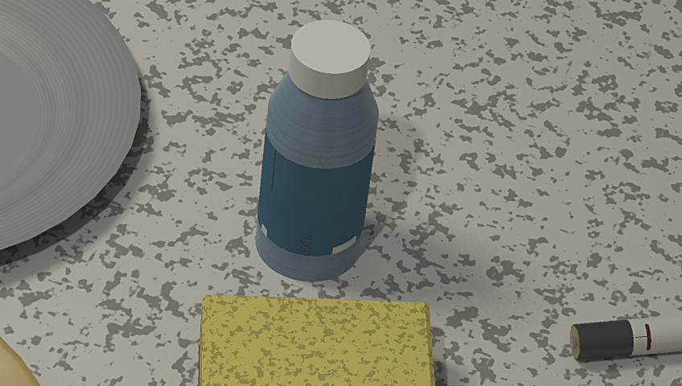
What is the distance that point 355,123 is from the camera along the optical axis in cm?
100.2

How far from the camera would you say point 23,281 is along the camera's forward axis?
1041mm

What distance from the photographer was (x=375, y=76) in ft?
3.75

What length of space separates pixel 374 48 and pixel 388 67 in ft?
0.04

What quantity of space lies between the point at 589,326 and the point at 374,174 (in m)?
0.12

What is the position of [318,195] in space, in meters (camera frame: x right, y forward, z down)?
(-0.009, 1.019, 0.001)

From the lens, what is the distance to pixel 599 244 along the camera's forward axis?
1.08m

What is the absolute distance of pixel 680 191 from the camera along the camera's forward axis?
3.641 feet

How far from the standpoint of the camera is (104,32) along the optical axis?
1124mm

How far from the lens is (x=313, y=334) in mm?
993

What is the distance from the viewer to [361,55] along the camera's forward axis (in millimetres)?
991

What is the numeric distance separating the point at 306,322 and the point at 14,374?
111mm

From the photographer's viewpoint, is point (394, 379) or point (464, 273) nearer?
point (394, 379)

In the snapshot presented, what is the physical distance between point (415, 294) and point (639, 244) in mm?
100

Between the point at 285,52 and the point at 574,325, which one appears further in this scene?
the point at 285,52

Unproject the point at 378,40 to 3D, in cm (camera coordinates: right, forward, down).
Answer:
(1.6, 116.0, -6.7)

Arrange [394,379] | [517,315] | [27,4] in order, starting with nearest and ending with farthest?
[394,379], [517,315], [27,4]

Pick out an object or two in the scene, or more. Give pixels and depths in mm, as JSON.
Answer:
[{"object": "battery", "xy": [626, 337], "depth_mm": 1031}]
